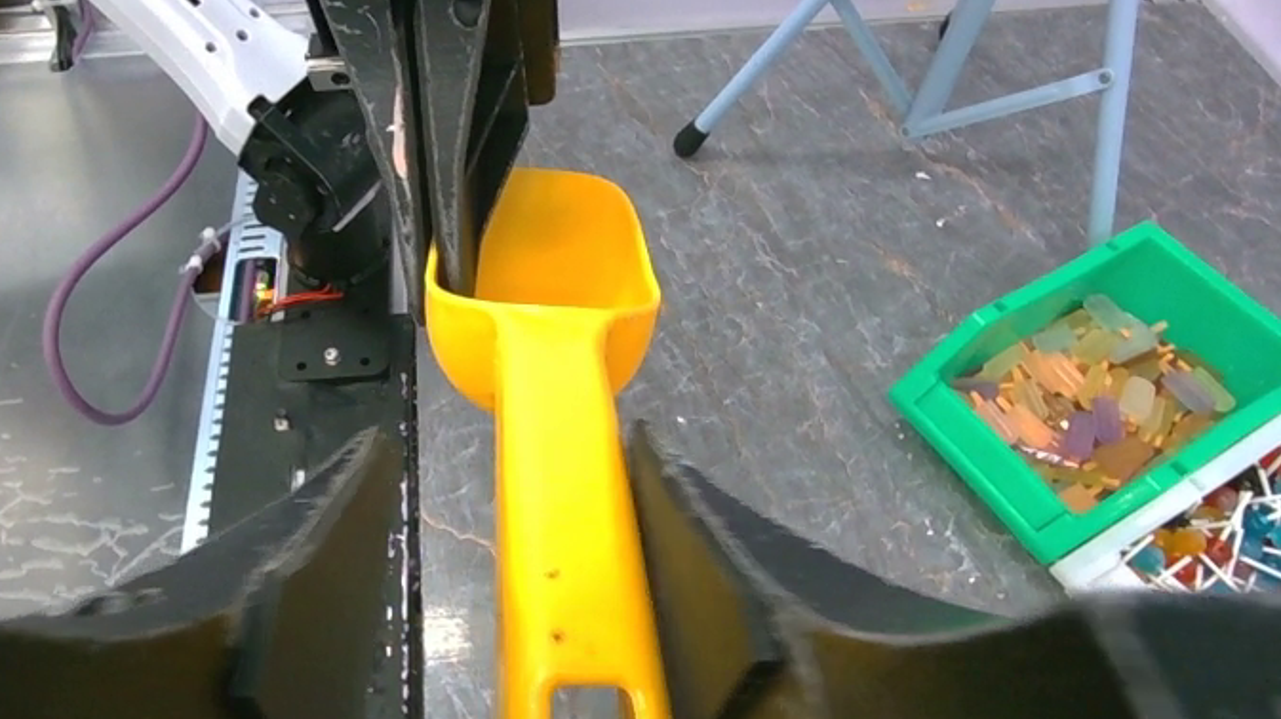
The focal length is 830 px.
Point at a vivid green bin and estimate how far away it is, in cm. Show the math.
Position in the image: (1143, 269)
Opposite edges: (962, 474), (1237, 289)
Apparent size = √((1237 - 962)² + (474 - 289)²) = 331 px
Physical size ≈ 18.4 cm
Depth = focal length × physical size / apparent size = 830 × 18.4 / 331 = 46.1 cm
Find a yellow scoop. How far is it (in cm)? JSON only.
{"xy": [537, 341], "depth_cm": 17.0}
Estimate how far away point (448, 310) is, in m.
0.192
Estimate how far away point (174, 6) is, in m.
0.427
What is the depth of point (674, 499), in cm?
10.9
